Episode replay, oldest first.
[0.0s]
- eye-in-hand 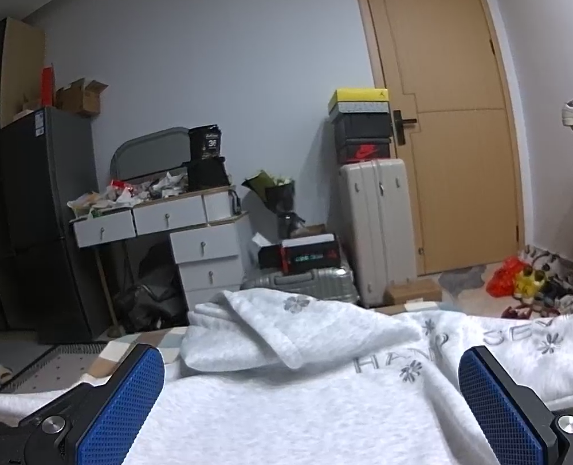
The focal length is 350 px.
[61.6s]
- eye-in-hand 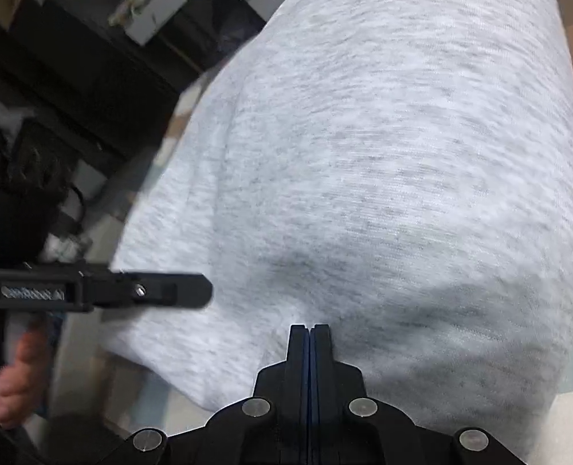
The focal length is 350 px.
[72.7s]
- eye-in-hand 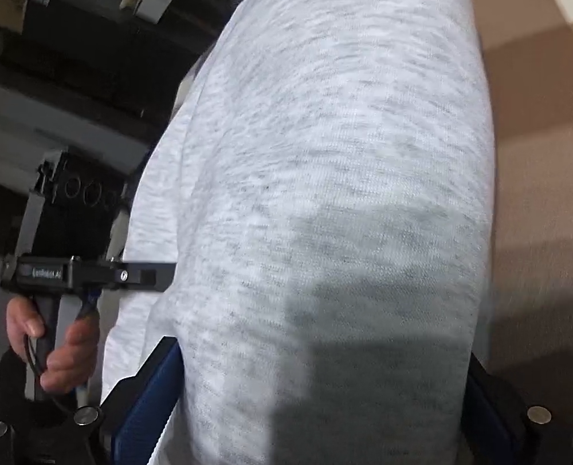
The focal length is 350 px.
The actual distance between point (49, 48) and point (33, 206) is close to 7 feet.
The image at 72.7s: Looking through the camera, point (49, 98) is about 7 feet away.
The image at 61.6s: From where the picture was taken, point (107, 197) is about 8 feet away.
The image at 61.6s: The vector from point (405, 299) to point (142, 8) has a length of 6 feet.
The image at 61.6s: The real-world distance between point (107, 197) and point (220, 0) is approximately 5 feet.
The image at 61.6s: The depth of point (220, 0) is 5 feet.
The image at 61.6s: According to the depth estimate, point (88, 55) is 5 feet from the camera.
